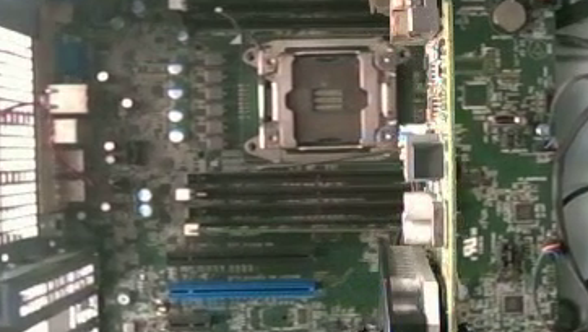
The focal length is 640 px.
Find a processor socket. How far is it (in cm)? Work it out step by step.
Pixel: (327, 88)
Edge pixels: (259, 100), (395, 100)
Apparent span = 395 − 259 = 136 px
True span ≈ 8.4 cm
Distance = focal length × true span ÷ apparent span = 640 × 8.4 ÷ 136 = 39.5 cm
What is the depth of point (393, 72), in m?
0.395
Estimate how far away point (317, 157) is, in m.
0.395
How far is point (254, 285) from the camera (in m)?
0.397
